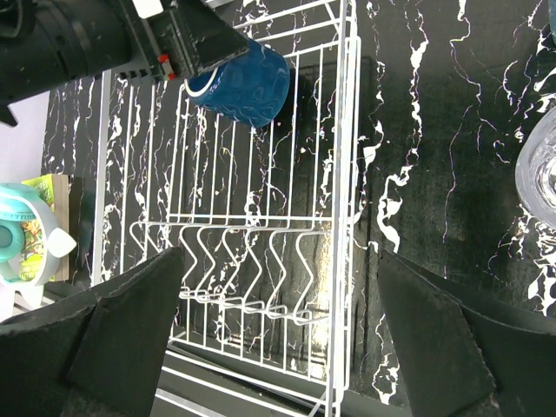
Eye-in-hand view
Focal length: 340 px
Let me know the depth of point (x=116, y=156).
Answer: 57.4 centimeters
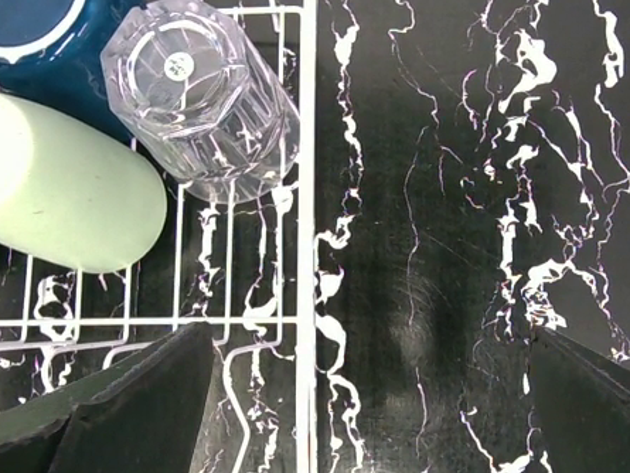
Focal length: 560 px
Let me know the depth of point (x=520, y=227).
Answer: 34.4 centimeters
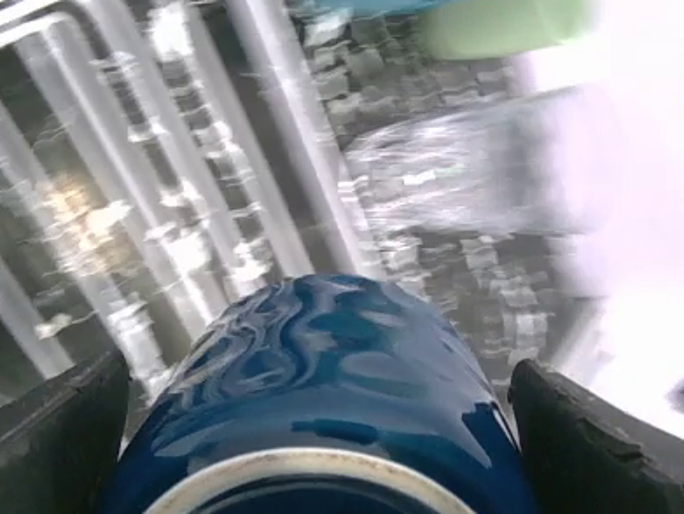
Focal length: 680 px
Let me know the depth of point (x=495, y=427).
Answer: 12.0 centimeters
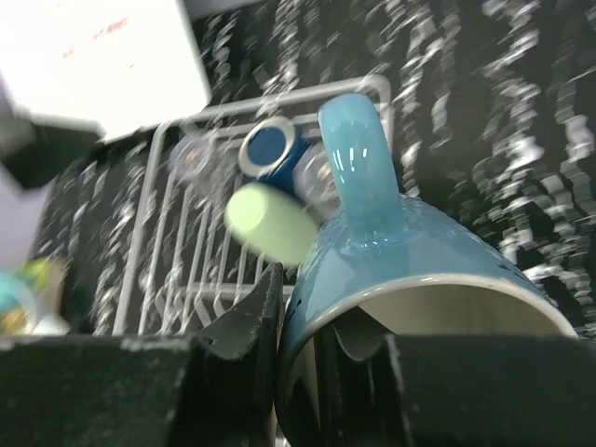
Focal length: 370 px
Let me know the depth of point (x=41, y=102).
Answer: 67.6 centimeters
